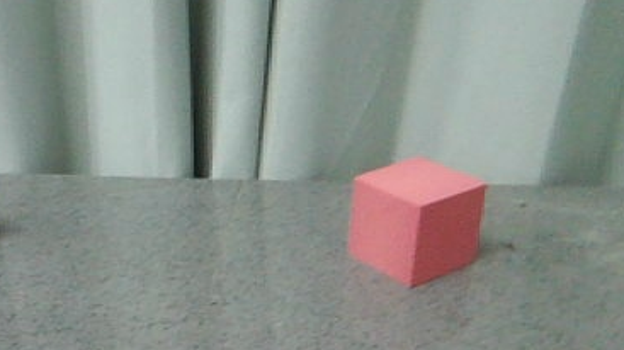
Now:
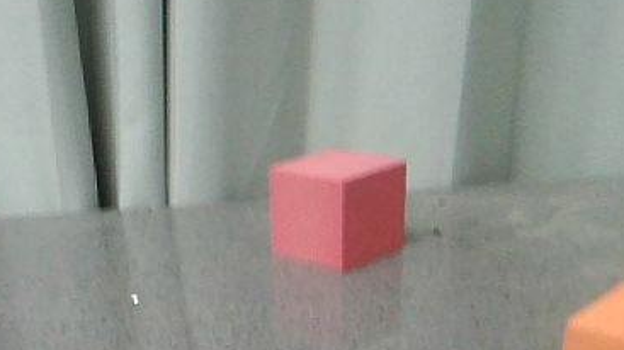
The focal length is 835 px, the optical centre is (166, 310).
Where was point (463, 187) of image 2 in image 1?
[550, 188]
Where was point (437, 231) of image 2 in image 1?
[511, 245]
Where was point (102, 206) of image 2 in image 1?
[196, 171]
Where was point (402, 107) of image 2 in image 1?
[500, 101]
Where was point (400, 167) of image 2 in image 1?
[479, 187]
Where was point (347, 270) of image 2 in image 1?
[414, 287]
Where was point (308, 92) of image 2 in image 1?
[409, 74]
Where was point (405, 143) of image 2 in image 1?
[498, 139]
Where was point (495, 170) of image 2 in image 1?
[589, 166]
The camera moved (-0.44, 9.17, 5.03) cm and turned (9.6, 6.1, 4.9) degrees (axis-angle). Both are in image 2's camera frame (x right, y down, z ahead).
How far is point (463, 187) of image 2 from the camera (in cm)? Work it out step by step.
Match in image 1: (550, 188)
Lens distortion: small
Corrected for the turn = (550, 188) rotated by (-9.6, -6.1, -4.9) degrees = (438, 304)
Shift in y = 304 - 187 = 117 px
Pixels from centre = 304 - 310 = -6 px
Depth = (focal length * move down - pixels from centre * move ahead) / shift = (835 * 9.17 - (-6) * 5.03) / 117 = (7656.95 - (-30.18)) / 117 = 7687.13 / 117 = 65.7 cm
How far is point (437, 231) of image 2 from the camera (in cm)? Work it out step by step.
Match in image 1: (511, 245)
Lens distortion: small
Corrected for the turn = (511, 245) rotated by (-9.6, -6.1, -4.9) degrees = (410, 361)
Shift in y = 361 - 231 = 130 px
Pixels from centre = 361 - 310 = 51 px
Depth = (focal length * move down - pixels from centre * move ahead) / shift = (835 * 9.17 - 51 * 5.03) / 130 = (7656.95 - 256.53) / 130 = 7400.42 / 130 = 56.9 cm
